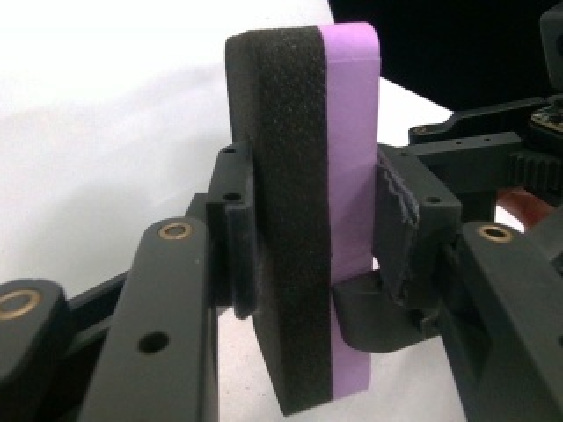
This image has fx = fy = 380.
Q: Is point 157,250 nearer the camera than point 493,185, or is it the reverse?
A: point 157,250
Q: Tell me whether point 518,336 is closer to the camera than point 233,298. Write 1 for yes and 0 for no.
A: 1
Q: Report the depth value at point 44,247. (Unit: cm) A rough figure will do.
A: 21 cm
